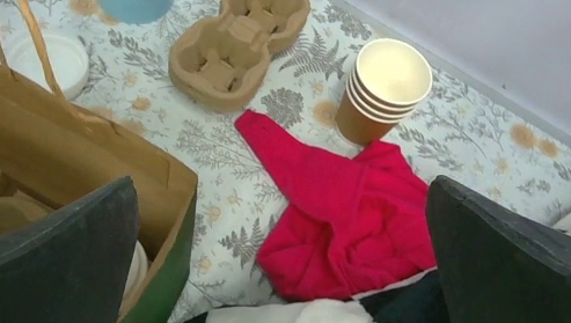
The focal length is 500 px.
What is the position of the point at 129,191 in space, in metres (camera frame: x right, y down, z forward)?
(-0.044, 0.008, 0.143)

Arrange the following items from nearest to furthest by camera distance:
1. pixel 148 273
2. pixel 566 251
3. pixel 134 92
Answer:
pixel 566 251
pixel 148 273
pixel 134 92

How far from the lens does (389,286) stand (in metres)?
0.51

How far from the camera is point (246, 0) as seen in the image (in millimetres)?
652

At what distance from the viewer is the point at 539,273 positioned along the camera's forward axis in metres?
0.09

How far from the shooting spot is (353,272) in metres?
0.52

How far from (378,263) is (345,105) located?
0.19 meters

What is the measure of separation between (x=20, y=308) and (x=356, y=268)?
46.5 centimetres

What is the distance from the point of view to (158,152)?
0.30 metres

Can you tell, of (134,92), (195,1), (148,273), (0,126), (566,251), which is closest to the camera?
(566,251)

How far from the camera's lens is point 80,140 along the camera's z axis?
0.35m

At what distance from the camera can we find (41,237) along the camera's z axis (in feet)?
0.32

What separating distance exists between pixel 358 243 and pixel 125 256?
446 mm

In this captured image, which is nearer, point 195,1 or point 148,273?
point 148,273

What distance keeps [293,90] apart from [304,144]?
8.8cm

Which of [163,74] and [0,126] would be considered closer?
[0,126]

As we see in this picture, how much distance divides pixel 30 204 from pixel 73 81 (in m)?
0.16

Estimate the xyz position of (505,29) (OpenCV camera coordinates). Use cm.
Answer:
(30.1, -18.1, 67.3)

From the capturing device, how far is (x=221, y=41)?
2.003 ft

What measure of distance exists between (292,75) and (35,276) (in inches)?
24.03

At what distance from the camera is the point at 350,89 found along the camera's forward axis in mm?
571

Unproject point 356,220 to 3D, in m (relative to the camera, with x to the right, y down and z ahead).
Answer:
(0.078, 0.065, 0.565)

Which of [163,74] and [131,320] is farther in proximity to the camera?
[163,74]
